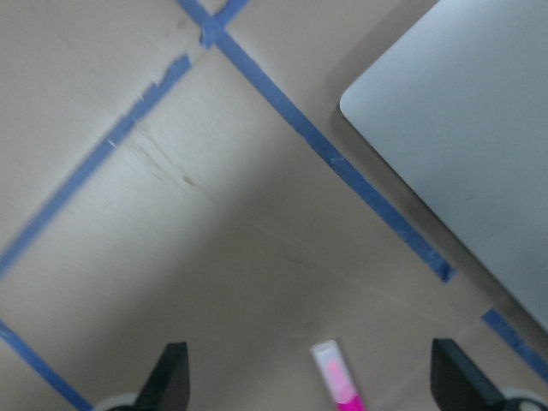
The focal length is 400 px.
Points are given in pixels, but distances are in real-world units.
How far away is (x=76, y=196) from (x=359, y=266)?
18.6 cm

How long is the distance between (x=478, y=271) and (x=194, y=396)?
8.03 inches

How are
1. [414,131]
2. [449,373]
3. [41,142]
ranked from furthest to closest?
[41,142], [414,131], [449,373]

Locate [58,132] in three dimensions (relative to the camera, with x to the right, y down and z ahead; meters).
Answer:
(-0.137, -0.047, 0.250)

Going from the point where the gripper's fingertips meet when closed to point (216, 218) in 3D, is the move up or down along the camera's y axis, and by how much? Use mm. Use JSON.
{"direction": "up", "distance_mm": 50}

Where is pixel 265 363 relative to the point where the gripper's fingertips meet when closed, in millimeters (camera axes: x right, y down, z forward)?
(-20, 47, 105)

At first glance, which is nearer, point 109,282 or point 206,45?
point 206,45

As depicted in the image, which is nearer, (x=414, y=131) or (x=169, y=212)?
(x=414, y=131)

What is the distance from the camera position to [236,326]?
262mm

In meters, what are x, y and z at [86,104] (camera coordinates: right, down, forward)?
(-0.117, -0.063, 0.246)

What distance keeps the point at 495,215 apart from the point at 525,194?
2.0 cm

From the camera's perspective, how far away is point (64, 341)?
27.1 centimetres

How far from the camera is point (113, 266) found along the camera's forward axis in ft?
0.855

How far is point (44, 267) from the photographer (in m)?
0.263

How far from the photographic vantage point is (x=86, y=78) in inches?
9.59

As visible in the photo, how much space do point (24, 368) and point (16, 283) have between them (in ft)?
0.202

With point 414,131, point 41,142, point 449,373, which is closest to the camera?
point 449,373

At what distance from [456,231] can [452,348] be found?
0.378 ft

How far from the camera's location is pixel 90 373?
273 millimetres

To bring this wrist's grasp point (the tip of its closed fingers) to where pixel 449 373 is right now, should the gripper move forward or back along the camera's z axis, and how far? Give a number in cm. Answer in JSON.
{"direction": "back", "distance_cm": 3.1}

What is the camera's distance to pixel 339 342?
26.0cm

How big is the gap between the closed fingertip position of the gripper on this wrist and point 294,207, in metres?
0.105

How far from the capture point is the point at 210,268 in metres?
0.257

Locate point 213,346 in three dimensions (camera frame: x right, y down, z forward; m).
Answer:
(-0.042, 0.093, 0.265)

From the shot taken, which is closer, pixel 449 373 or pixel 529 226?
pixel 449 373

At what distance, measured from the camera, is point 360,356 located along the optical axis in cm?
26.0

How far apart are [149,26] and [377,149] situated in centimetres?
15.3
